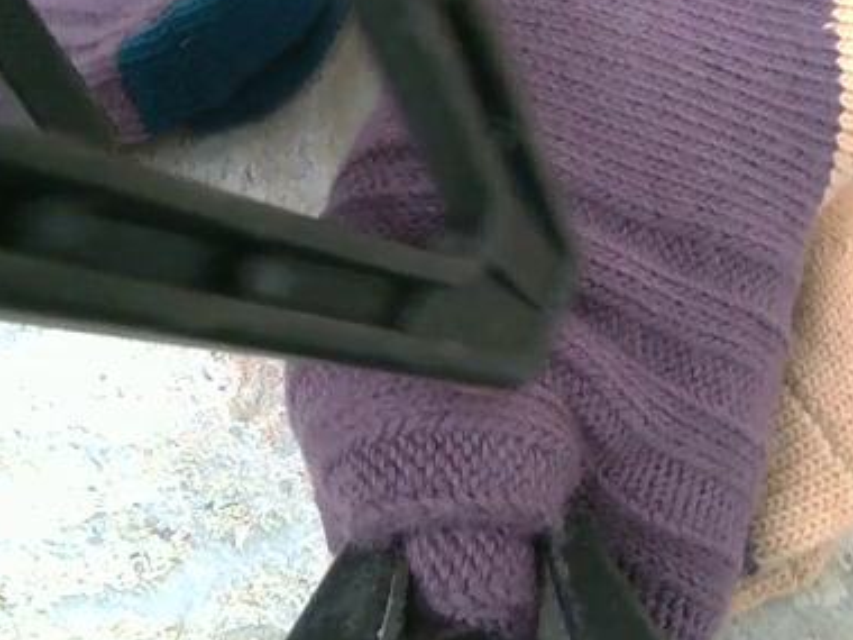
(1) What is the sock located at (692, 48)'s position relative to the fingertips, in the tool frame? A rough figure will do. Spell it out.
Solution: right by one inch; up by two inches; forward by one inch
